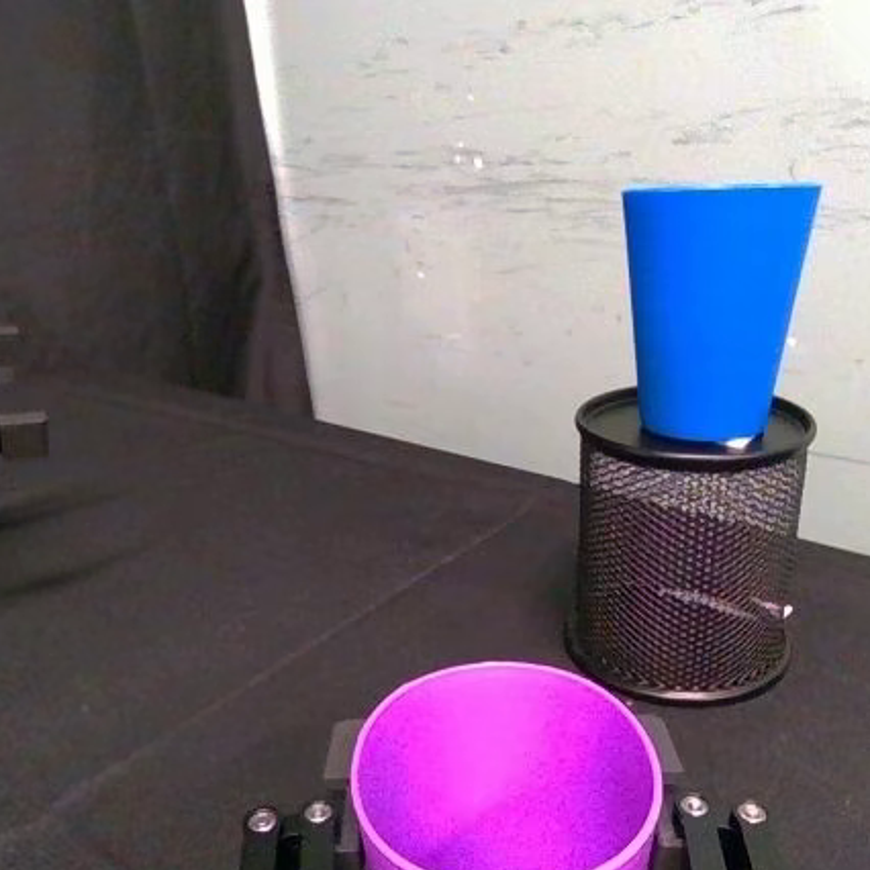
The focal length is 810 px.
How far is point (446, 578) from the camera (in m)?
0.392
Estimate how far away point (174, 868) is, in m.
0.233
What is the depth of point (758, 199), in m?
0.236
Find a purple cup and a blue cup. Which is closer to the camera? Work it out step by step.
Purple cup: pixel (507, 793), depth ≈ 16.8 cm
Blue cup: pixel (717, 311), depth ≈ 25.3 cm
Compare the depths: 16.8 < 25.3
Closer: purple cup
